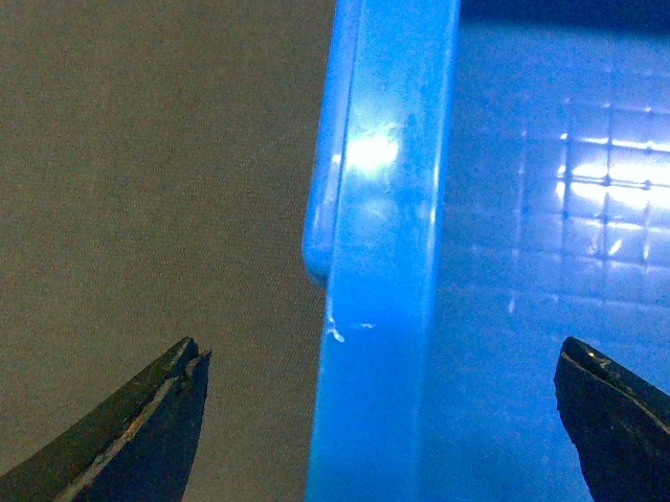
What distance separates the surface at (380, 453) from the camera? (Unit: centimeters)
about 6.7cm
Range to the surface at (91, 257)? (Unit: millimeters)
about 224mm
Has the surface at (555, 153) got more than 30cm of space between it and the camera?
no
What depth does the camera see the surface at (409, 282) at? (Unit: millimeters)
about 68mm
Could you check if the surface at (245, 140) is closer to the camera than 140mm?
no
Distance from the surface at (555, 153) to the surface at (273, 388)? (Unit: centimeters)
about 18.9cm
